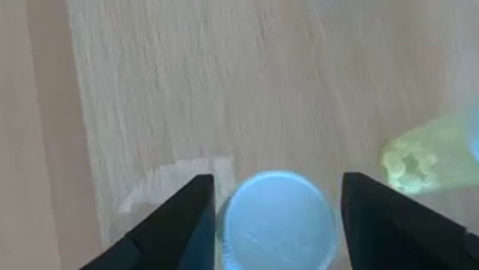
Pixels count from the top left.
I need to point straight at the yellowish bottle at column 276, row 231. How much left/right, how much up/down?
0.0 inches left and 0.1 inches down, roughly.
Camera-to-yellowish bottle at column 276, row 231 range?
Its depth is about 4.0 inches.
